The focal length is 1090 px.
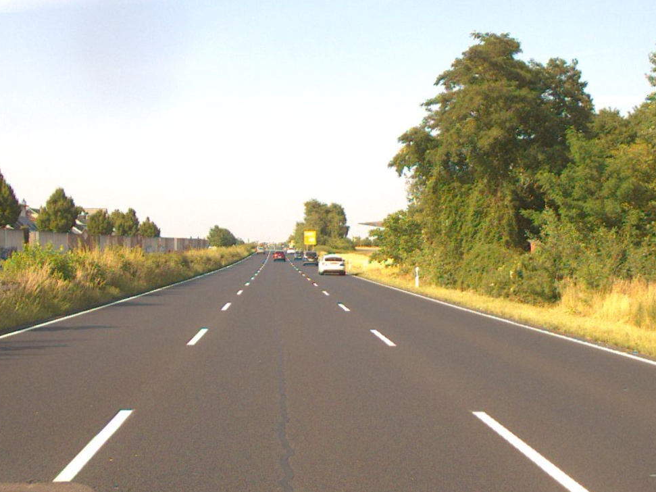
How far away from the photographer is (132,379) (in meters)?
13.3

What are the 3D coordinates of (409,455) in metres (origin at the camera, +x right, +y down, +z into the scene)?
(0.63, 1.56, 8.52)

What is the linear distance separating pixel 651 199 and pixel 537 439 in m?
40.3

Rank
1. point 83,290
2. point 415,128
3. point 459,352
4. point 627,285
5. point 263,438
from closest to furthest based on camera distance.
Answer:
point 263,438
point 459,352
point 83,290
point 627,285
point 415,128

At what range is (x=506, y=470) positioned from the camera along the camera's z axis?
7966mm

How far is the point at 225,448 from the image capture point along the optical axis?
28.4ft

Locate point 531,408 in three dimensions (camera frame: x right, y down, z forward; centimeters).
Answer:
(211, 161, 1139)

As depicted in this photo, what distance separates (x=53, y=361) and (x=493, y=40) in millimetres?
38721

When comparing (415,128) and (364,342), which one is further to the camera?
(415,128)

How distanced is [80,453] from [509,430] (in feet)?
12.5

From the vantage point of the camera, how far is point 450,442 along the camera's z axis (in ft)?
30.3

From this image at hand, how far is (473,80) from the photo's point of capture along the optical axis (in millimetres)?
52962

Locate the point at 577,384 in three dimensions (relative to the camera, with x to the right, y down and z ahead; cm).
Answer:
(305, 162, 1340)

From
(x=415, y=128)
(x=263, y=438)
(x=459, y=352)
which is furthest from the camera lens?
(x=415, y=128)

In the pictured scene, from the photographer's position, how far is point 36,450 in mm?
8505

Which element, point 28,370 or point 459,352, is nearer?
point 28,370

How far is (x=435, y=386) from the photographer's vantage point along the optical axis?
43.2 ft

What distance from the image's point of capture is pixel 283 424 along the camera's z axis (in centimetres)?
998

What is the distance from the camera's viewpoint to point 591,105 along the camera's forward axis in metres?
65.9

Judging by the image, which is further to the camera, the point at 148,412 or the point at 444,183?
the point at 444,183

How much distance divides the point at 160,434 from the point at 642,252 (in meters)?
34.7

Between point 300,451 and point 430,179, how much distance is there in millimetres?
46967

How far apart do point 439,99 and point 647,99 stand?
10.1 meters
